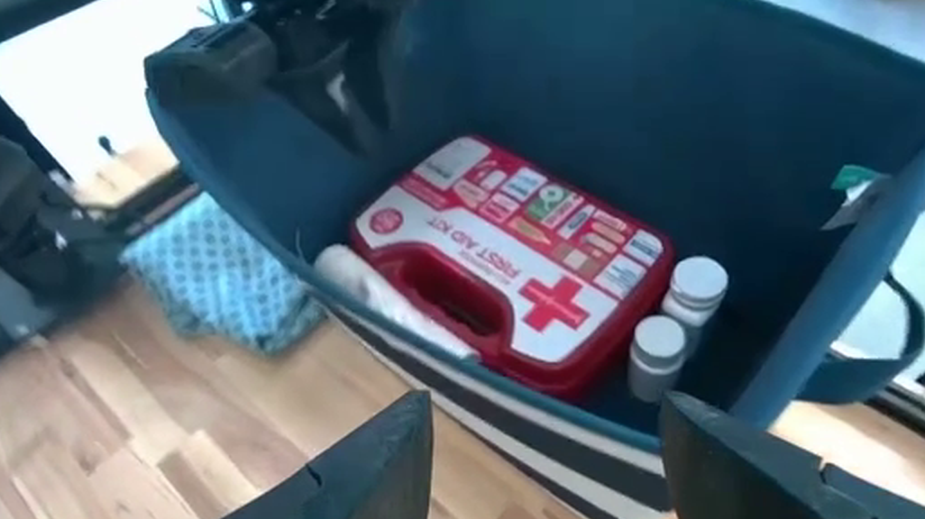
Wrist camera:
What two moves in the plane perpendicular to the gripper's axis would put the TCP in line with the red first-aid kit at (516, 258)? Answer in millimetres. right: 1 mm / down: 67 mm
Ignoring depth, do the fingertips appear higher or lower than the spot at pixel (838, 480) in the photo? higher
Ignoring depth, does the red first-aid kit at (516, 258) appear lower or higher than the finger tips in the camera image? higher
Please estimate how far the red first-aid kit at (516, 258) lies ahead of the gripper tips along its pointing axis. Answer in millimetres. 359 mm
